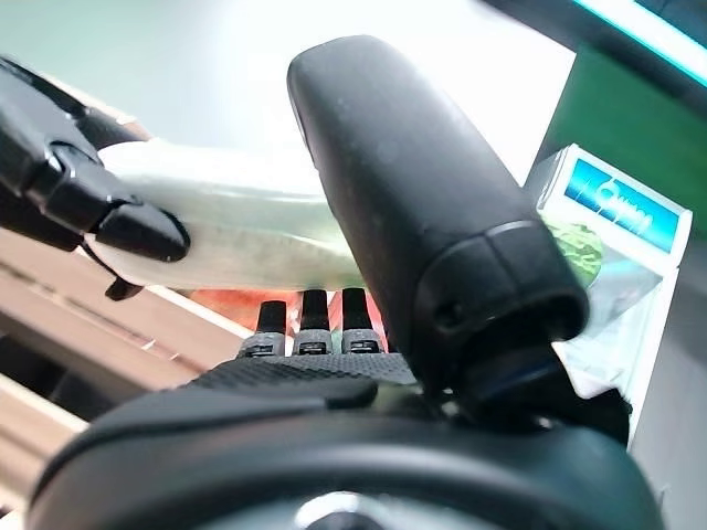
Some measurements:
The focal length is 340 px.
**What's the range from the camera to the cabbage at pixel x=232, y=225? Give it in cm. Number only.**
16.0

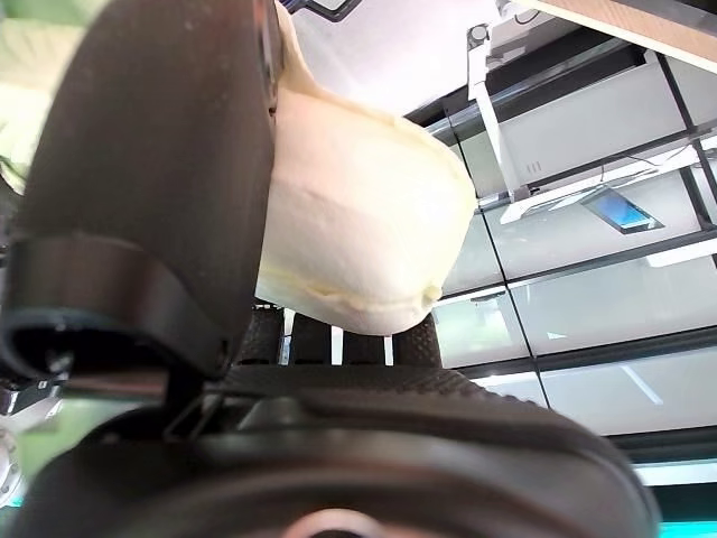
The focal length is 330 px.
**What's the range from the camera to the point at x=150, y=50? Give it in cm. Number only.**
5.0

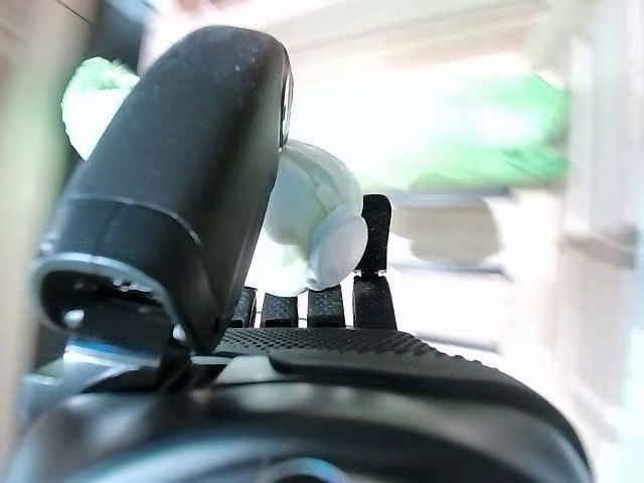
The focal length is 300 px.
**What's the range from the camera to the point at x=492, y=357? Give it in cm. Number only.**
26.6

